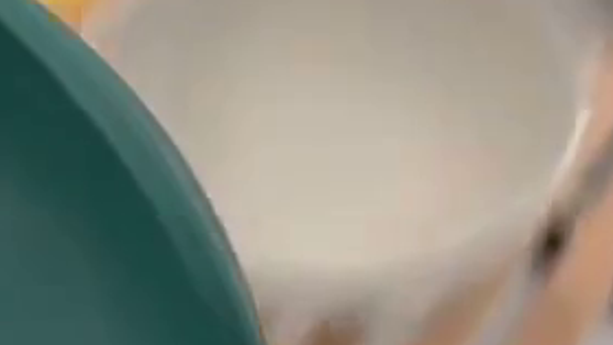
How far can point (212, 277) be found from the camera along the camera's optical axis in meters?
0.07

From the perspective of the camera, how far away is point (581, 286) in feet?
0.87

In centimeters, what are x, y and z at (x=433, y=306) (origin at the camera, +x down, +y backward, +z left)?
(4.8, -26.0, -4.4)

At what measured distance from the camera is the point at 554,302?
10.35 inches

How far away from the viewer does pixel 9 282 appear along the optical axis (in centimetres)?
12.4

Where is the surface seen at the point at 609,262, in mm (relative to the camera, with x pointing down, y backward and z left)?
(33, -272, -106)

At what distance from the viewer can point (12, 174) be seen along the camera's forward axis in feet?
0.39

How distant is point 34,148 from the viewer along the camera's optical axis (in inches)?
4.45

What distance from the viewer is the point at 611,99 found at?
1.031 feet

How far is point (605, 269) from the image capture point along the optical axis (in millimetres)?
271

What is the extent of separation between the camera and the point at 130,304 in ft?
0.38
